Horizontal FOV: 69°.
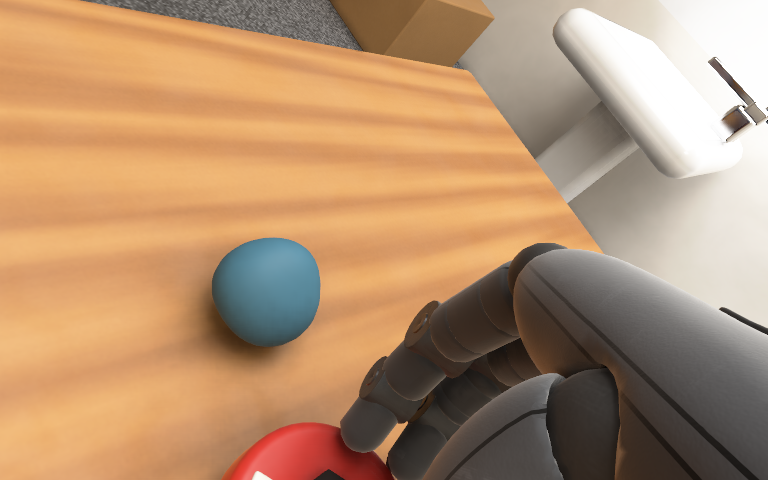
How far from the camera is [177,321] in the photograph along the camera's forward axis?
0.217 metres

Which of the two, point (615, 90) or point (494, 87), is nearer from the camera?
point (615, 90)

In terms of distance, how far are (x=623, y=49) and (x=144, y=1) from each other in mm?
1340

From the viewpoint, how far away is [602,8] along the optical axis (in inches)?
89.55

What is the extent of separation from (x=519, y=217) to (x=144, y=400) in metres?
0.324

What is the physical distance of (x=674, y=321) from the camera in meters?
0.082

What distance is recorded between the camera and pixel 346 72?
41.3cm

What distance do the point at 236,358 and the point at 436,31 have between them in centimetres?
211.7

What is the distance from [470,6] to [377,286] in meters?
2.109

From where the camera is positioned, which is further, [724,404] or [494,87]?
[494,87]

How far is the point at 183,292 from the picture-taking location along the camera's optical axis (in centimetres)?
22.6

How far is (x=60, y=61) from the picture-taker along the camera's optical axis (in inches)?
10.12

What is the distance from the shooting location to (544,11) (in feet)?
7.970

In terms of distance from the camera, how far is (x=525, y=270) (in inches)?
4.99

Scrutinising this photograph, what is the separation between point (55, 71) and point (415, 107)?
26.3cm

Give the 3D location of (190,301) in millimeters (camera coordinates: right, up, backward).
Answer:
(-78, -25, -226)

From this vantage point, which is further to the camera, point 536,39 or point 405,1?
point 536,39

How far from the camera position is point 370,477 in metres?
0.184

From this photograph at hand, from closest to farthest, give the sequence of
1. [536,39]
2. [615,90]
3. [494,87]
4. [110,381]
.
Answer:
[110,381], [615,90], [536,39], [494,87]

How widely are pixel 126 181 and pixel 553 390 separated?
210 mm

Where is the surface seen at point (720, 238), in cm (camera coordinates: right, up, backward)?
(126.2, 0.6, -211.0)

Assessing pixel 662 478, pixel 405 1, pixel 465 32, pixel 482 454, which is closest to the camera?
pixel 662 478

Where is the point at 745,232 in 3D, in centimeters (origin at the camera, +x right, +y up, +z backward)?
(132.1, 2.7, -205.6)
